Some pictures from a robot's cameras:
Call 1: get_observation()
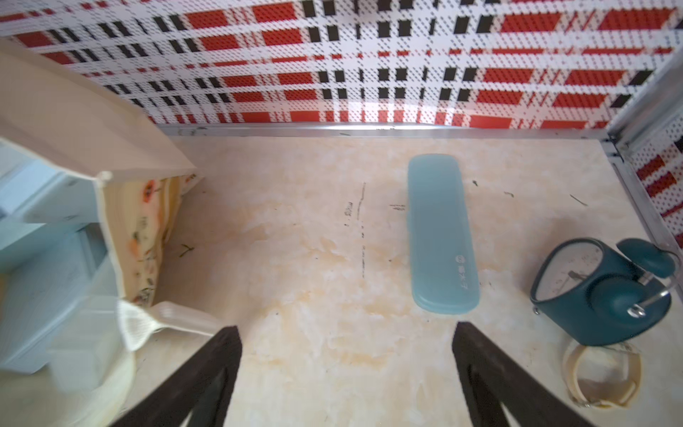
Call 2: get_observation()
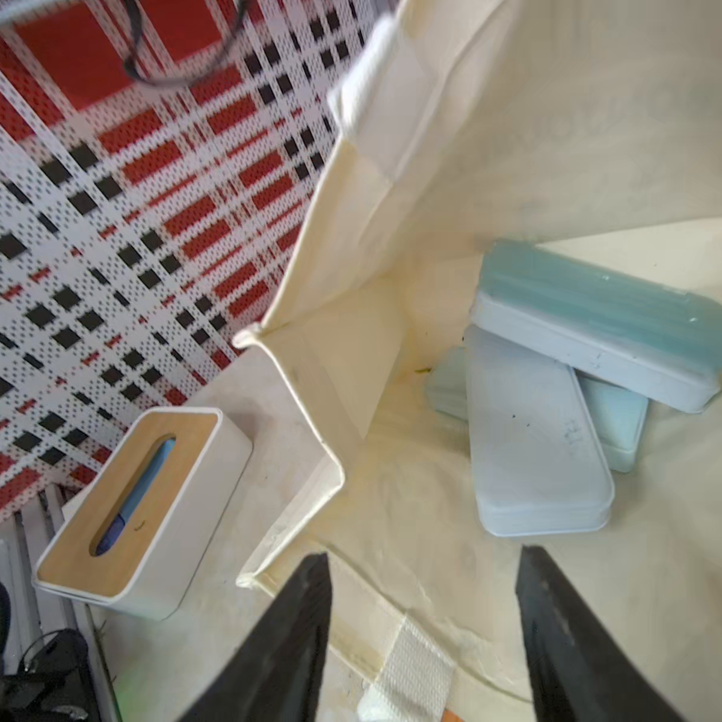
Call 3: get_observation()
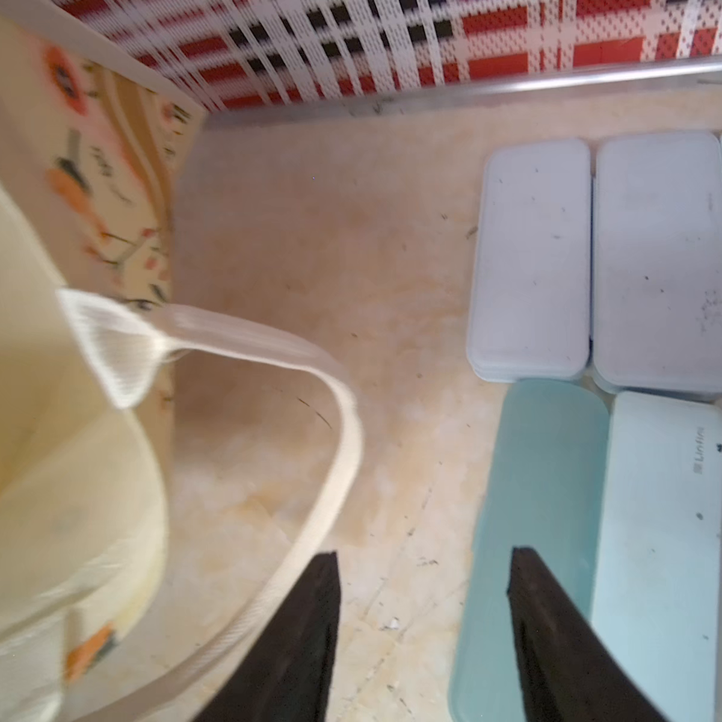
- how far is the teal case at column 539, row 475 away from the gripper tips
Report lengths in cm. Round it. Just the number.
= 21
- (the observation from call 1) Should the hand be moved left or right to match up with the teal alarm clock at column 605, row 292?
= right
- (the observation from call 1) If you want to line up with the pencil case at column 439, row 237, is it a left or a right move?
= right
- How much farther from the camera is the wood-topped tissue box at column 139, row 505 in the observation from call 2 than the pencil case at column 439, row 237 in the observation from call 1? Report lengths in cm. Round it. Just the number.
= 8
